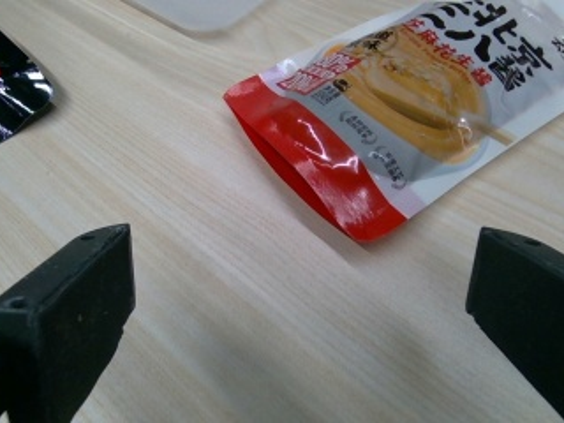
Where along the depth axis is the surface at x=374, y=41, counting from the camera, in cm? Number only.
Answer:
16.5
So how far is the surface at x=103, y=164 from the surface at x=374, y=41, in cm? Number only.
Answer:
12.6
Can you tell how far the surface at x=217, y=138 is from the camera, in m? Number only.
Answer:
0.163
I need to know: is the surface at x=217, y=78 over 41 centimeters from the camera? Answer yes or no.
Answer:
no
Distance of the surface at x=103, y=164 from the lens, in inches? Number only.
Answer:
6.2
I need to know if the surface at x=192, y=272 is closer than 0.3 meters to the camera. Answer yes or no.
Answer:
yes
